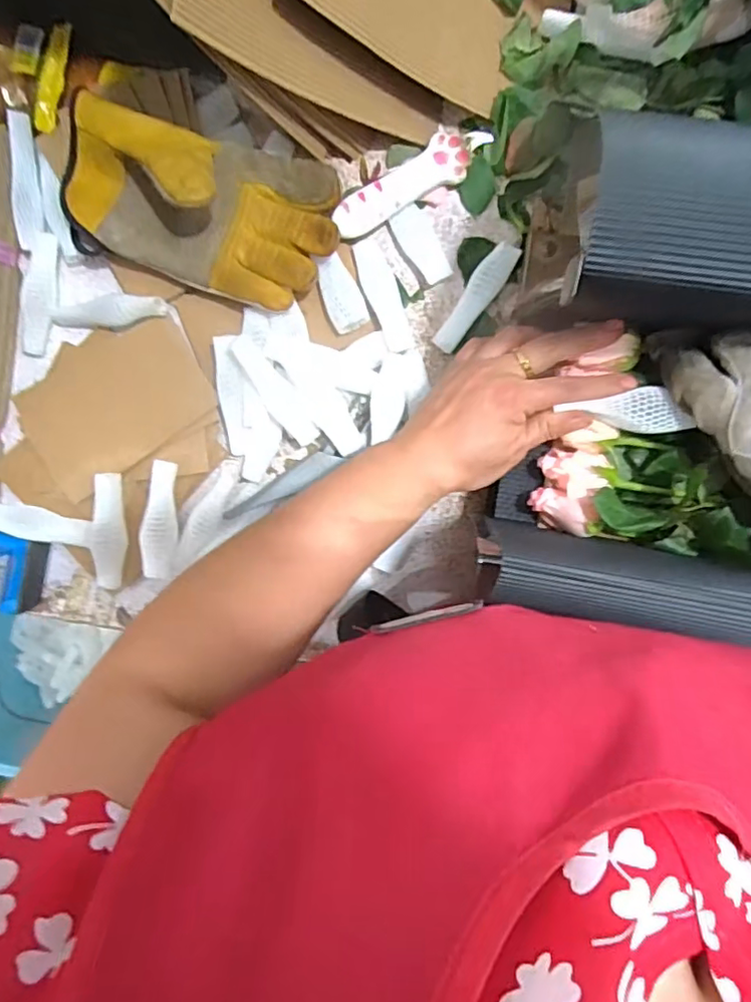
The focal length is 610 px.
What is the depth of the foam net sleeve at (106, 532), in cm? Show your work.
Endpoints: (113, 473), (104, 589)
Real span ≈ 9.1 cm
Span in the image = √((113 - 104)² + (589 - 473)²) = 116 px
Distance from the camera = focal length × real span / span in the image = 610 × 9.1 / 116 = 47.9 cm
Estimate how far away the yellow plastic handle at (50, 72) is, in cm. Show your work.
Endpoints: (62, 24), (40, 133)
Real span ≈ 8.1 cm
Span in the image = √((62 - 40)² + (133 - 24)²) = 111 px
Distance from the camera = focal length × real span / span in the image = 610 × 8.1 / 111 = 44.5 cm
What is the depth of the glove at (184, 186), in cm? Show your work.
Endpoints: (69, 160), (338, 245)
Real span ≈ 19.5 cm
Span in the image = √((338 - 69)² + (245 - 160)²) = 282 px
Distance from the camera = focal length × real span / span in the image = 610 × 19.5 / 282 = 42.2 cm
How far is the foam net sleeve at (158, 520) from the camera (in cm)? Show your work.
Endpoints: (158, 460), (158, 580)
Real span ≈ 9.4 cm
Span in the image = 580 - 460 = 120 px
Distance from the camera = focal length × real span / span in the image = 610 × 9.4 / 120 = 47.8 cm
